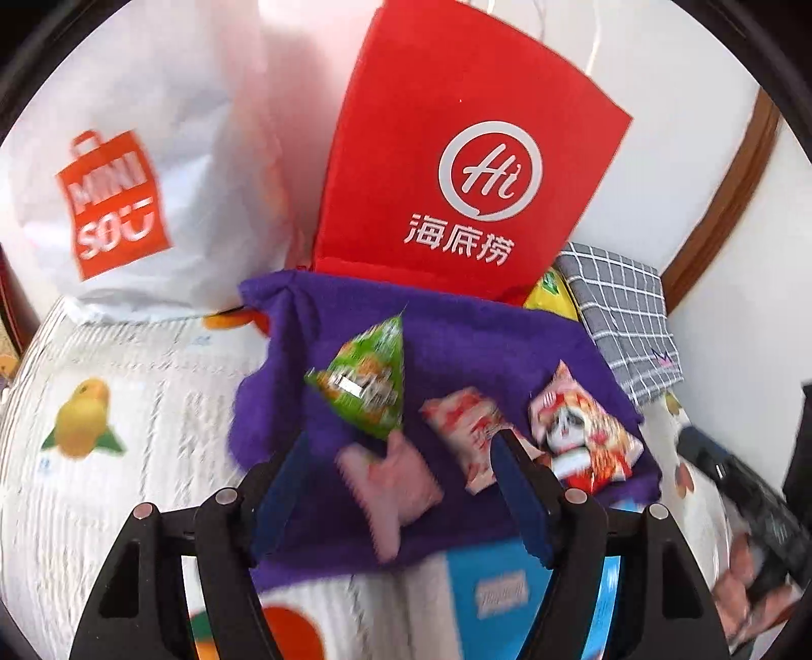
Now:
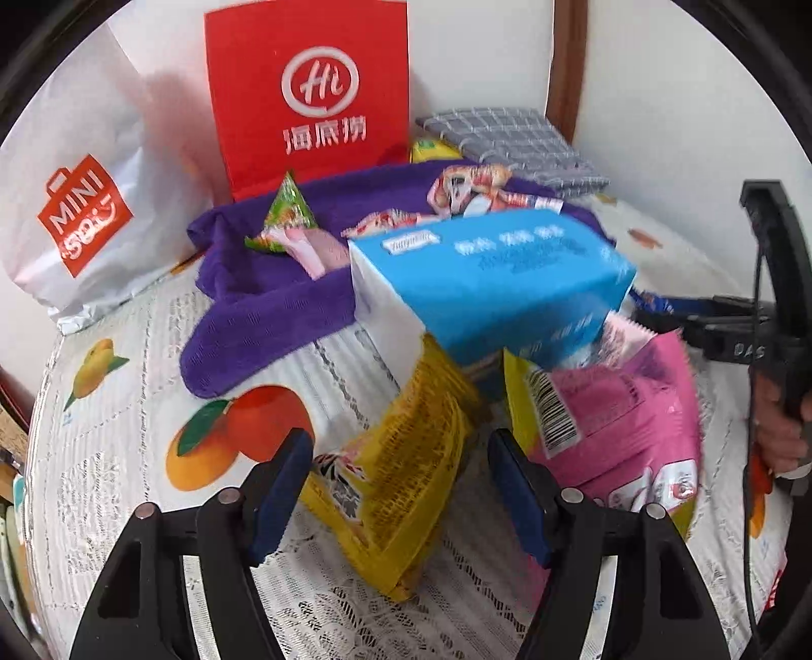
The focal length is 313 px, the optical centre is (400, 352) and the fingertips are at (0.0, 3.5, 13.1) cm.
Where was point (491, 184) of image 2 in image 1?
[604, 443]
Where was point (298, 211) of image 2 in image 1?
[389, 376]
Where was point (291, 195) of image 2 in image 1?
[389, 350]
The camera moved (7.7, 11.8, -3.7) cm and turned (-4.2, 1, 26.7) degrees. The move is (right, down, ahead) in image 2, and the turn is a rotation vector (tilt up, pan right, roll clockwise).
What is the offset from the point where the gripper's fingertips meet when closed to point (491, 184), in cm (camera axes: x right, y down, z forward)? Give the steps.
Same point in image 1: (604, 443)
Lens distortion: too large to triangulate
Estimated depth ≈ 22.0 cm
Right of the camera ≈ 7.4 cm
Down from the camera ≈ -13.8 cm
Offset = (right, down, depth) − fingertips = (7.4, -13.8, 22.0) − (0.0, 3.5, 13.1) = (7.4, -17.3, 8.9) cm
Would closing now pinch that exact spot? no
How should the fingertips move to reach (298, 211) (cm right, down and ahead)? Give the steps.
Same point in image 1: (389, 376)
Lens distortion: too large to triangulate
Estimated depth ≈ 22.5 cm
Right of the camera ≈ -8.3 cm
Down from the camera ≈ -11.5 cm
Offset = (right, down, depth) − fingertips = (-8.3, -11.5, 22.5) − (0.0, 3.5, 13.1) = (-8.3, -15.0, 9.4) cm
Would closing now pinch that exact spot? no
